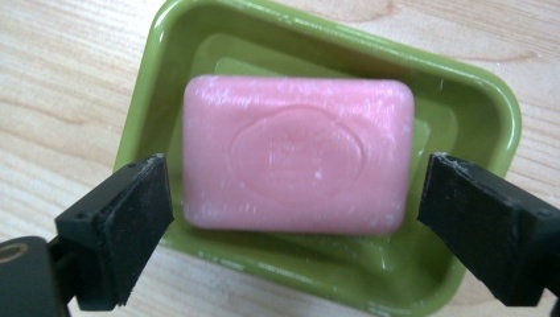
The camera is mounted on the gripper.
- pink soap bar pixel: (297, 155)
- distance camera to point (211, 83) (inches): 3.4
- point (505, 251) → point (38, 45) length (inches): 7.3
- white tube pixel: No white tube in view.
